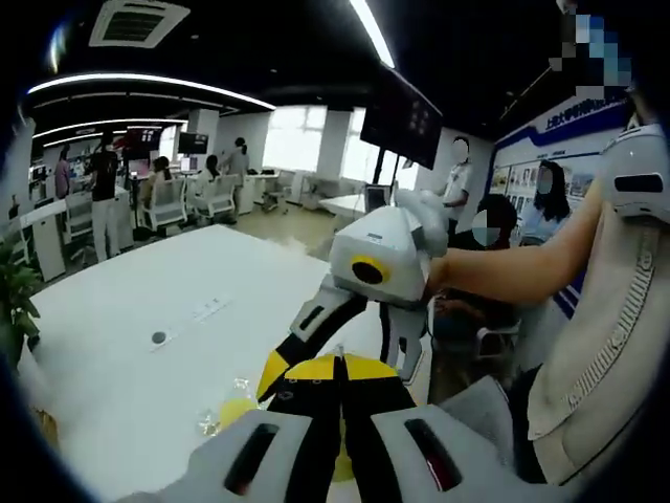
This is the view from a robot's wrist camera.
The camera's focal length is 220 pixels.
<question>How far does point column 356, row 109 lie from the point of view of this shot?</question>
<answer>It's about 439.8 centimetres away.</answer>
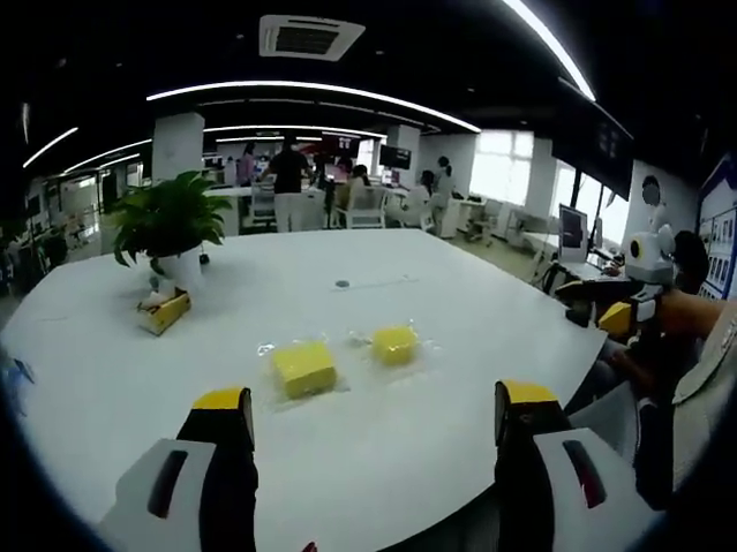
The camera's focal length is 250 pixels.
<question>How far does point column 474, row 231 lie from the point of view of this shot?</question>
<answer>It's about 454.7 centimetres away.</answer>
